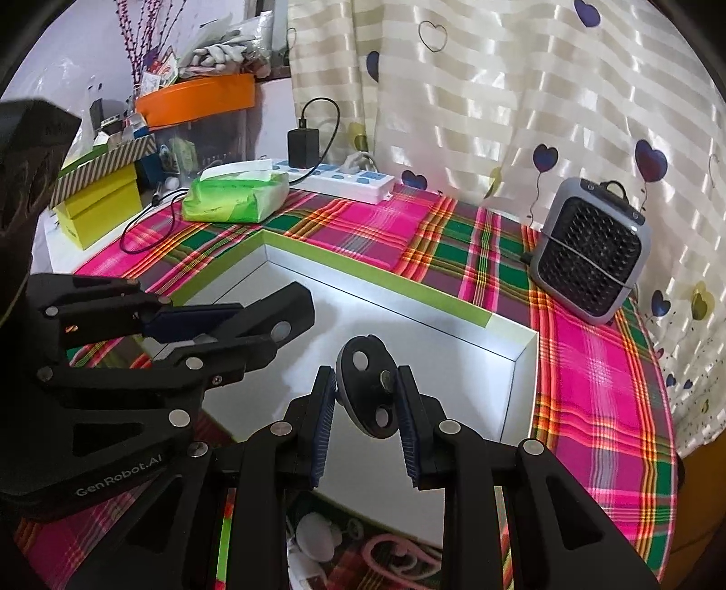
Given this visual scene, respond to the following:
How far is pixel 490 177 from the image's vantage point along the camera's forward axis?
0.371m

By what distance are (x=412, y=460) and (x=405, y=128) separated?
0.443 m

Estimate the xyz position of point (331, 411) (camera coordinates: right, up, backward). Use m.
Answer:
(-0.011, -0.040, -0.099)

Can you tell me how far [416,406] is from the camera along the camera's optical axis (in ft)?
0.290

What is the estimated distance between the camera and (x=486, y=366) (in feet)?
0.608

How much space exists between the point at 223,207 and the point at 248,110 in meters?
0.360

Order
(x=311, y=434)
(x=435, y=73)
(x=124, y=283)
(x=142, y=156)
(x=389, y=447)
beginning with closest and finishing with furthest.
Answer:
(x=311, y=434)
(x=124, y=283)
(x=389, y=447)
(x=435, y=73)
(x=142, y=156)

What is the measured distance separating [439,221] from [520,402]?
275 mm

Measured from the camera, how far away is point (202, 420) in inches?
5.55

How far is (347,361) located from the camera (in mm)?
112

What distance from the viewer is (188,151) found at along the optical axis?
395 millimetres

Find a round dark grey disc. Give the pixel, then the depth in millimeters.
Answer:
[370,395], 110 millimeters

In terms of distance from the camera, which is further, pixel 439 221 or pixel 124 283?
pixel 439 221

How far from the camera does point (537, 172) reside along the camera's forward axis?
31.7 cm

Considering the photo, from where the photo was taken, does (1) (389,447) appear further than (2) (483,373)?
No

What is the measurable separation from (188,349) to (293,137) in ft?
1.324

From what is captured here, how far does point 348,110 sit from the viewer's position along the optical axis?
38.4 cm

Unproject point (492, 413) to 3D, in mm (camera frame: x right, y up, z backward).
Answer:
(86, -71, -159)
